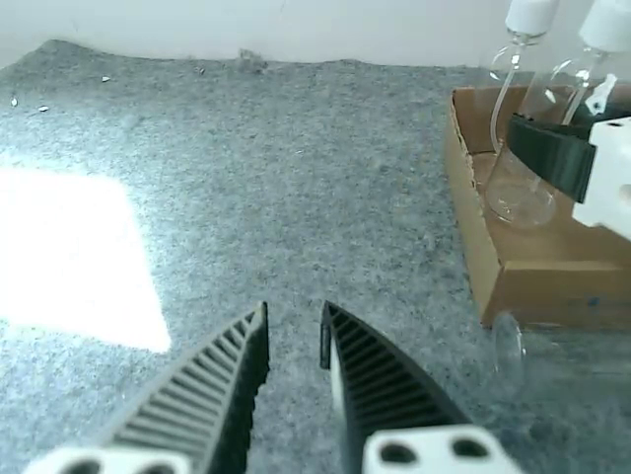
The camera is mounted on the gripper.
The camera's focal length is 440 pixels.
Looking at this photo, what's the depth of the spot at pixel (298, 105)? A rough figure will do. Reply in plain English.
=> From the viewpoint of this photo, the spot at pixel (298, 105) is 41 centimetres away.
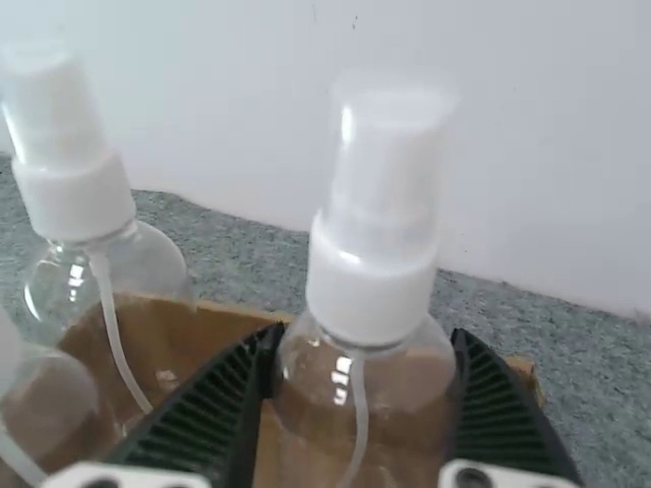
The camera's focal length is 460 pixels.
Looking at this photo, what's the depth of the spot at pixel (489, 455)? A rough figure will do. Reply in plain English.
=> From the viewpoint of this photo, the spot at pixel (489, 455) is 8 centimetres away.
